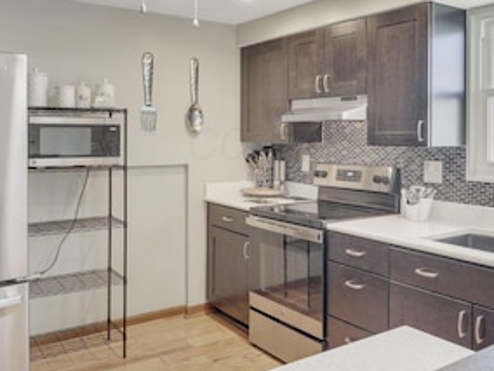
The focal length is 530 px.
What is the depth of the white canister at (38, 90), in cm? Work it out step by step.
Edge pixels: (38, 70), (38, 107)
Actual size ≈ 22.4 cm
Size in the image = 107 - 70 = 37 px
Depth = focal length × actual size / size in the image = 530 × 22.4 / 37 = 320.9 cm
